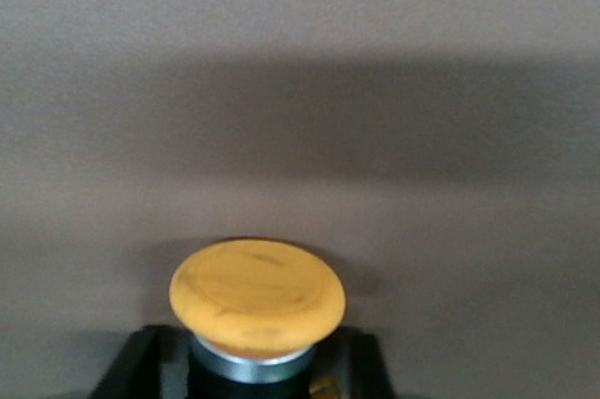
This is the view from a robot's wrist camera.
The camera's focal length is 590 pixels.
Query: how wide would u say the yellow button @ x=261, y=300 is
Tell me briefly.
Result: Width-wise, the yellow button @ x=261, y=300 comes in at 3.8 cm.
Query: Estimate the distance between the camera and the yellow button @ x=261, y=300. Tell me briefly.
Result: The camera depth at the yellow button @ x=261, y=300 is 12.3 cm.
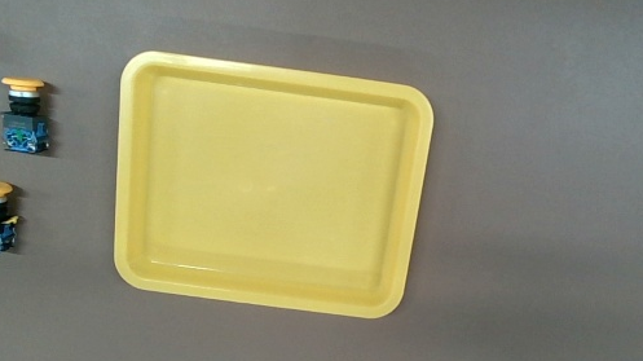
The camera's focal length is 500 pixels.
Query: how wide would u say the yellow plastic tray @ x=271, y=181 is
Tell me briefly.
Result: Width-wise, the yellow plastic tray @ x=271, y=181 comes in at 33.1 cm.
Query: Estimate the distance between the camera and the yellow plastic tray @ x=271, y=181. Answer in a sentence.
Result: The camera depth at the yellow plastic tray @ x=271, y=181 is 57.2 cm.
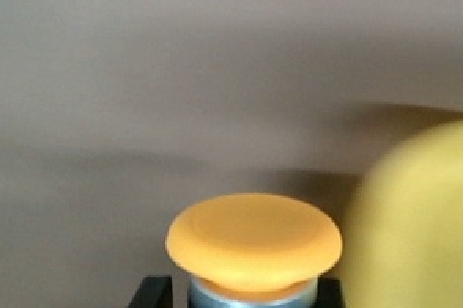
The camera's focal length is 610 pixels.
Query: Estimate the distance between the camera and the yellow button @ x=248, y=244. Tell me briefly.
Result: The camera depth at the yellow button @ x=248, y=244 is 12.8 cm.
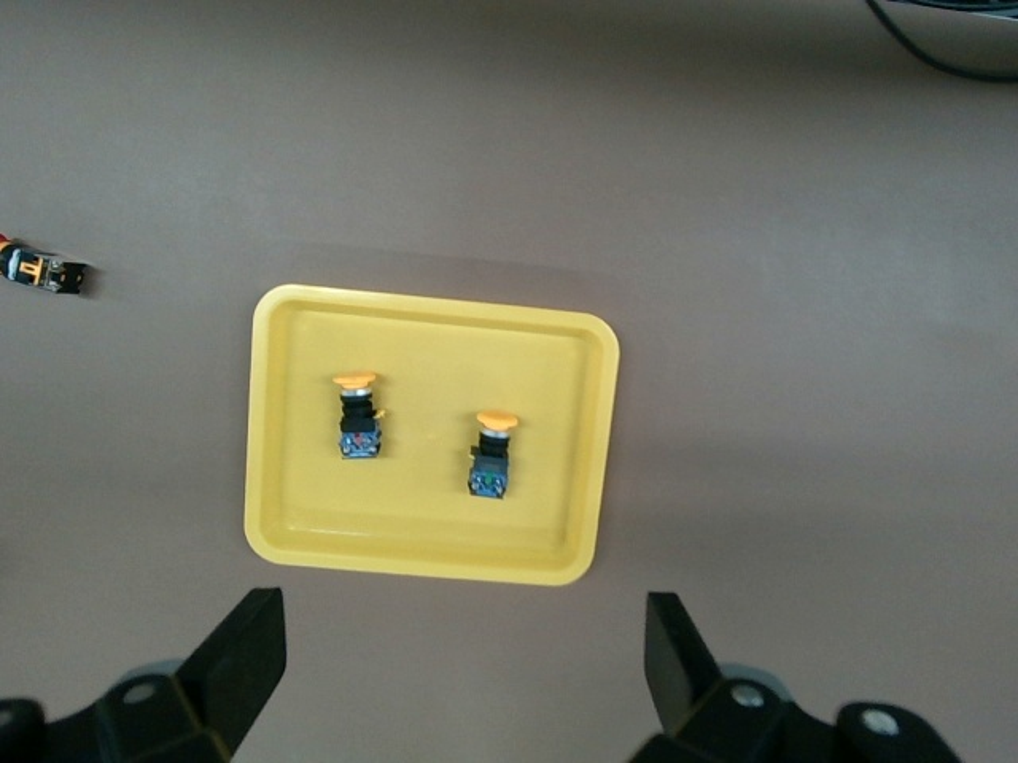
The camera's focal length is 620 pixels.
Query: Estimate the distance between the camera and the yellow cap @ x=493, y=420. Tell me briefly.
Result: The camera depth at the yellow cap @ x=493, y=420 is 57.9 cm.
